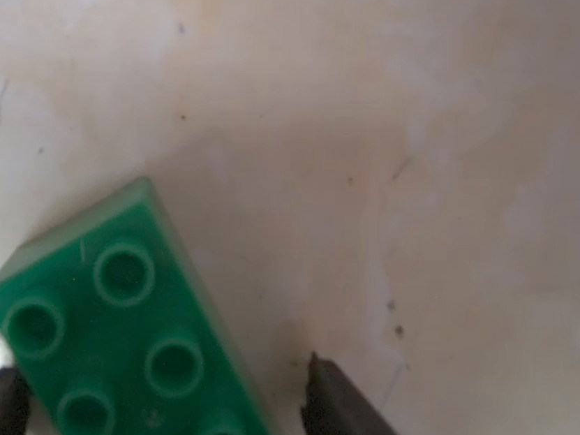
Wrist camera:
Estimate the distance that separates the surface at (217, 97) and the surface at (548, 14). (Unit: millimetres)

70

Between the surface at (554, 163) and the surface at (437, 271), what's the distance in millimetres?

32

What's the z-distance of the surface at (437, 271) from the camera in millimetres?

115

